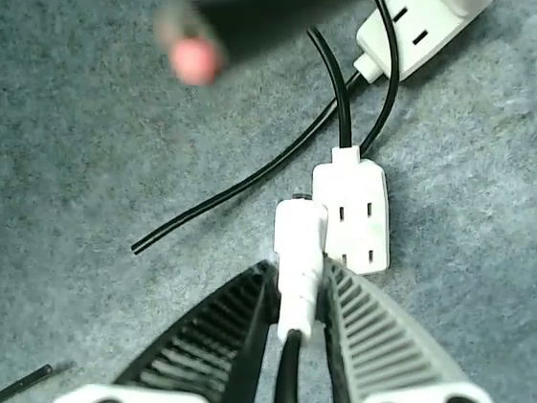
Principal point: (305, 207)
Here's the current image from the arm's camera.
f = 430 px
Operator: What translation vector, in centimeters, points from the camera to the outlet socket? Axes: x right, y down, z forward.
Robot: (2.1, 0.5, 18.6)
Operator: Give the 3D coordinates of the smooth white plug relative to the camera origin, in centimeters, with the axis convention x right, y down, z forward.
Robot: (-0.2, 1.3, 12.6)
